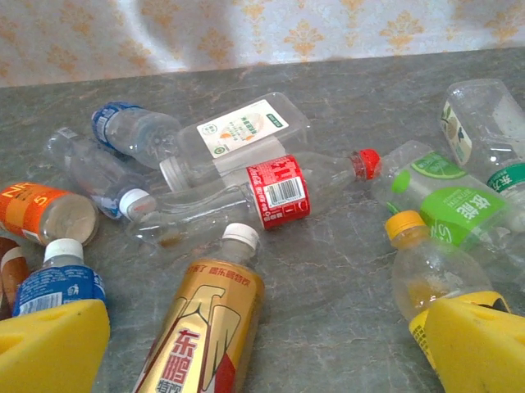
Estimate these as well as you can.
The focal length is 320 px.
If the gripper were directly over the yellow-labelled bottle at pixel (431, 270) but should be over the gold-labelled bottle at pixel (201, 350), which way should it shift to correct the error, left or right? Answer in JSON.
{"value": "left"}
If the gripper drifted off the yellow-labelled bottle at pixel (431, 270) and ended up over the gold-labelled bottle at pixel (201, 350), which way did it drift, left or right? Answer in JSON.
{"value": "left"}
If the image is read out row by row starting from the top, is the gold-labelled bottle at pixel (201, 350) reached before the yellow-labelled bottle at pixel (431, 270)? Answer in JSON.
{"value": "no"}
